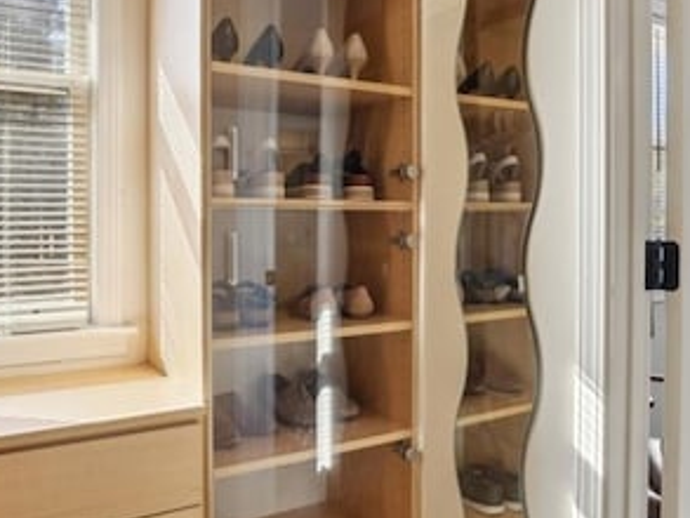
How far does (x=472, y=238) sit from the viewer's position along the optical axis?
4.94 ft

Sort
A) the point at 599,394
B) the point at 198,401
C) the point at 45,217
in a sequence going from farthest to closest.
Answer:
the point at 45,217 > the point at 198,401 > the point at 599,394

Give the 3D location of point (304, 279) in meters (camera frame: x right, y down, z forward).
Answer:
(-0.10, 0.05, 1.72)

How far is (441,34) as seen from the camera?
1.57 meters

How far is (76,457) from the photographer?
125cm

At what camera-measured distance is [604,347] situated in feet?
3.85

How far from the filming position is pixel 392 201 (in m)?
1.68

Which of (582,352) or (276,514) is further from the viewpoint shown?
(276,514)

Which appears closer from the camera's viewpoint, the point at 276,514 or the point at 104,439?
the point at 104,439

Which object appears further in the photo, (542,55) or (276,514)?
(276,514)

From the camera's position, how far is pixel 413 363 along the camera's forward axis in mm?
1678

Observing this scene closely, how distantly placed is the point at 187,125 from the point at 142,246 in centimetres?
43

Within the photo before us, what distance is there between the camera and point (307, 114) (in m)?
1.70

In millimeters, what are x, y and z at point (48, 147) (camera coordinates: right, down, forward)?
(-761, -292, 1691)

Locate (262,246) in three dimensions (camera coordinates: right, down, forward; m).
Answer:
(-0.20, -0.04, 1.64)

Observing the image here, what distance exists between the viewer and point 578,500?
1.24m

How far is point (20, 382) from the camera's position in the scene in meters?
1.57

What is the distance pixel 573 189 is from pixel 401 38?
70 cm

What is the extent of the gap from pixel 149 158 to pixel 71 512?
2.93 feet

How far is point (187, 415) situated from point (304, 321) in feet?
1.44

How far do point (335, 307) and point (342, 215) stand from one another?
25cm

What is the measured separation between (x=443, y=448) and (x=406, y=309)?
361 millimetres

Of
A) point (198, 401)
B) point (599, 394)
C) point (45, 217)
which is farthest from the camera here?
point (45, 217)
